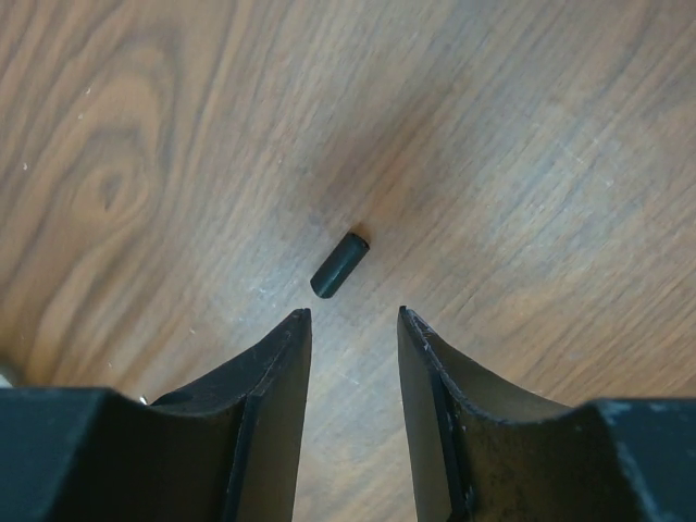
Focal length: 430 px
In camera coordinates, the small black pen cap at (339, 264) has a depth of 18.6 centimetres.
The small black pen cap at (339, 264) and the spot at pixel (470, 264) are 5.8 centimetres apart.
The estimated depth of the spot at pixel (381, 389) from the camera is 21.7 centimetres.
The distance from the camera to the spot at pixel (261, 429) comes out to 7.4 centimetres.
